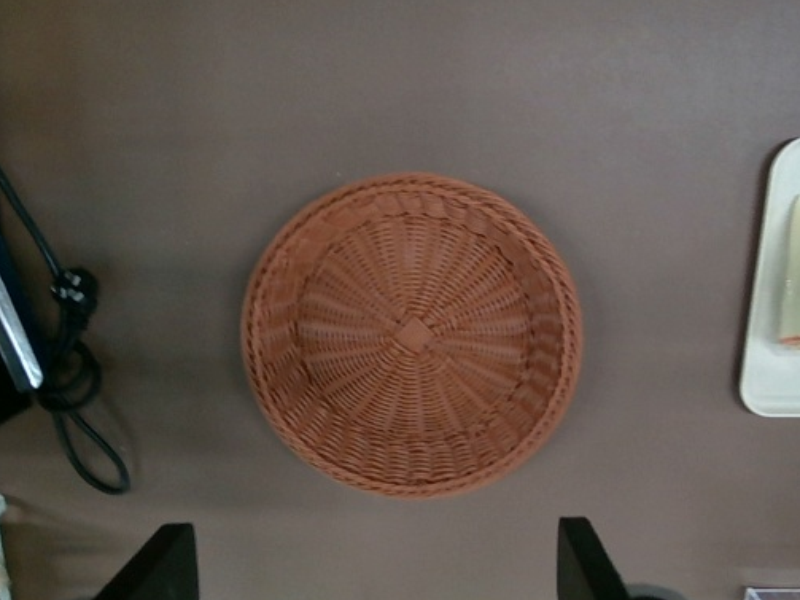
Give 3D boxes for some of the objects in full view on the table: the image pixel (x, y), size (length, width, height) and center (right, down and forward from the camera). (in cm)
- round wicker basket: [404, 335]; [28.9, 28.4, 5.9]; [1.5, 3.6, 56.2] cm

